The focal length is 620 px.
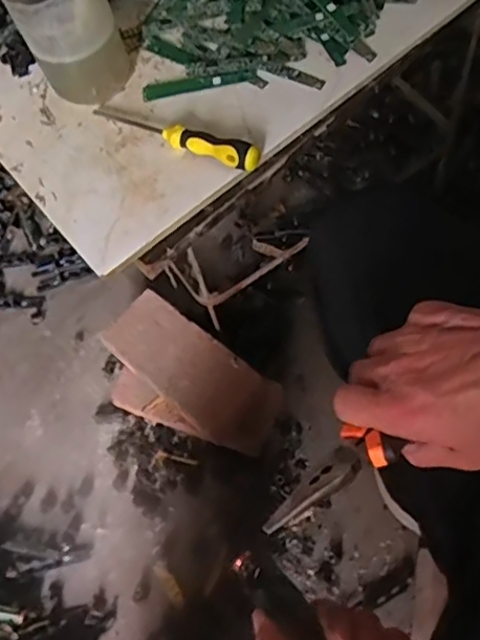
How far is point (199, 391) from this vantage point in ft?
2.52

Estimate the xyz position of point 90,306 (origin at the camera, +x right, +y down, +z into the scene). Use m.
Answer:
(-0.225, -0.021, 0.934)

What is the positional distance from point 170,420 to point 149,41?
0.48 meters

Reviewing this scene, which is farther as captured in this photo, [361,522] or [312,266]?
[361,522]

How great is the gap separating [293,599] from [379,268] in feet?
0.88

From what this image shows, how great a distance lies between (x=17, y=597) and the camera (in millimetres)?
773

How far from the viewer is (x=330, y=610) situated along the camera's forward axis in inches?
12.90

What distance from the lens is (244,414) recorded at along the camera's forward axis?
787mm

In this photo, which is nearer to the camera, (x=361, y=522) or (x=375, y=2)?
(x=375, y=2)

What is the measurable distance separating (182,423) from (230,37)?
485mm

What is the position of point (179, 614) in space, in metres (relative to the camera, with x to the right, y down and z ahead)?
(-0.071, 0.349, 0.752)

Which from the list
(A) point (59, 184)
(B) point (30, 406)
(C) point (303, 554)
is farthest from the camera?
(B) point (30, 406)

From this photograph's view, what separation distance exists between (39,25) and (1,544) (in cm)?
62.5

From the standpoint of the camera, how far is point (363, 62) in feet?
1.69

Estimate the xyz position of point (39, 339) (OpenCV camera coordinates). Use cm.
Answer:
(-29.8, 2.9, 92.8)

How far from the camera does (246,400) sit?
2.565 ft

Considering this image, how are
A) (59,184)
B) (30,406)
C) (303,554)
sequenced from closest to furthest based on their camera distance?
(59,184), (303,554), (30,406)

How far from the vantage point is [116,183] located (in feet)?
1.62

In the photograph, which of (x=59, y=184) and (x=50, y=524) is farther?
(x=50, y=524)

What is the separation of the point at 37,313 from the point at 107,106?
1.611ft

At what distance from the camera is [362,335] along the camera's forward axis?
1.659 feet

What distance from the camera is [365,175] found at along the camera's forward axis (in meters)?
0.95

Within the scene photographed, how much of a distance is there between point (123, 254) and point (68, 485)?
46.6 cm
